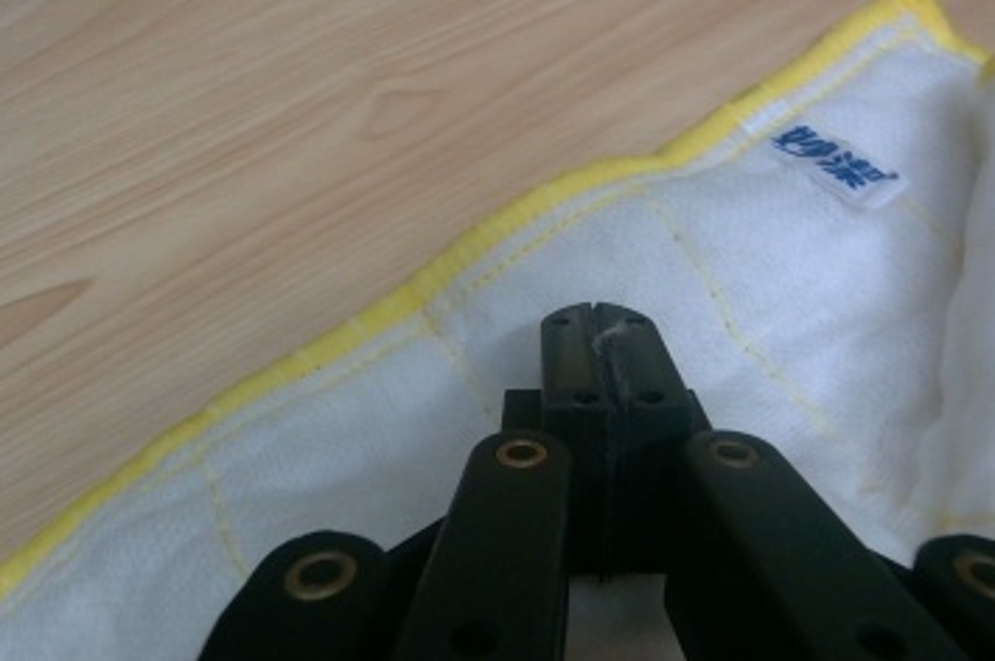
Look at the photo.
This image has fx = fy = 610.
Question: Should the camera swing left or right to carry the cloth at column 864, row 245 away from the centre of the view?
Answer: Left.

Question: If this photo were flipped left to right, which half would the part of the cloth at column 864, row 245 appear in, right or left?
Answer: Left.

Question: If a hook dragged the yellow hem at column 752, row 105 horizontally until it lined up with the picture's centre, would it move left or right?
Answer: Left.

